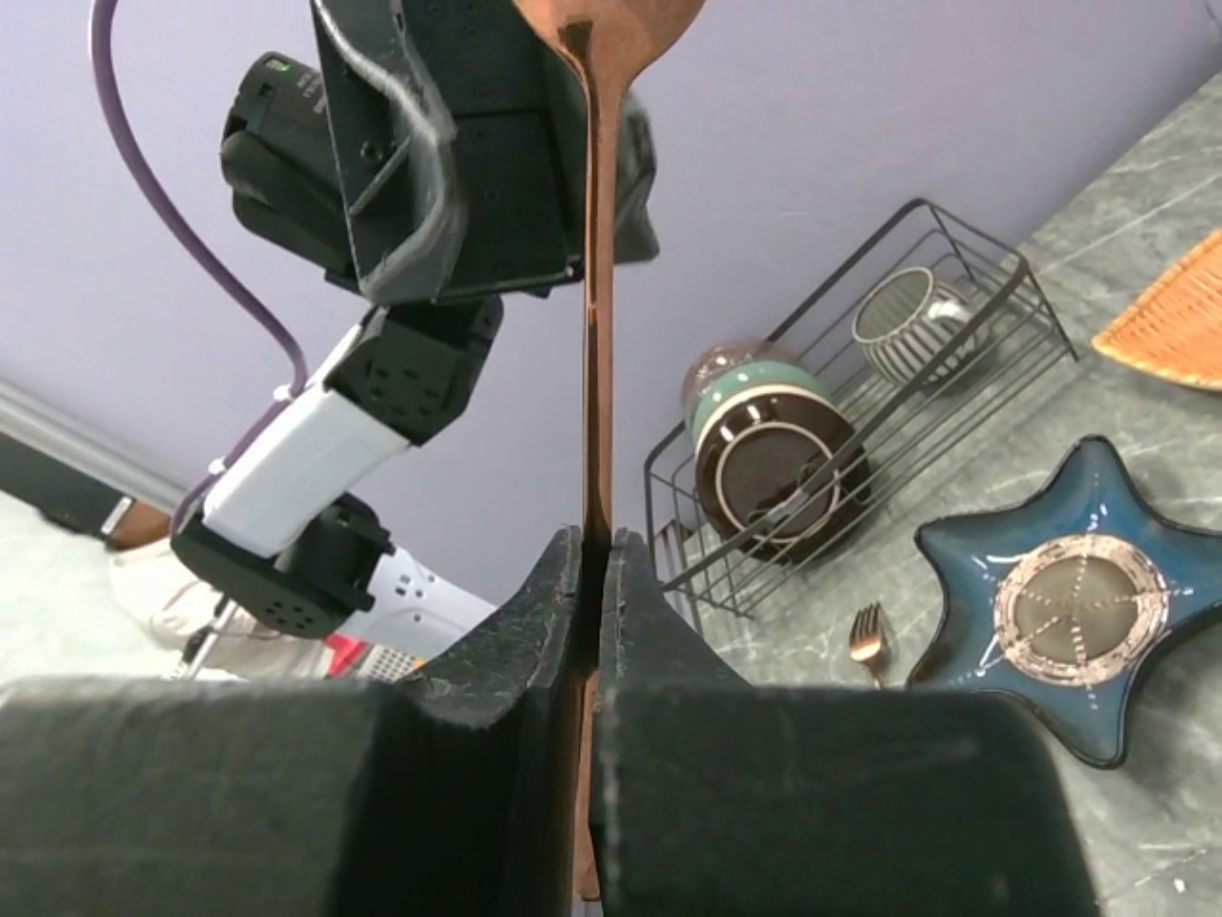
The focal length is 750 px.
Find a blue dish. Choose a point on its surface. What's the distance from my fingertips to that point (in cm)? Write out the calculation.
Where the fingertips would meet: at (598, 547), depth ≈ 14.9 cm
Blue dish: at (1072, 587), depth ≈ 49.1 cm
Forward = object depth − fingertip depth = 49.1 − 14.9 = 34.2 cm
Right of the fingertips ≈ 30.0 cm
Down from the fingertips ≈ 6.9 cm
Straight-line distance = √(forward² + right² + down²) = √(34.2² + 30.0² + 6.9²) = 46.0 cm
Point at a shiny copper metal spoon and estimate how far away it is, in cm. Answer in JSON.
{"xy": [608, 39], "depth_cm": 12.1}
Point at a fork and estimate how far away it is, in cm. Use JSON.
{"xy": [867, 639], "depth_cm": 59.6}
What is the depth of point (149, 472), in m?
0.851
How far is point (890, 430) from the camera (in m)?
0.724
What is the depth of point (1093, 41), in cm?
67.7
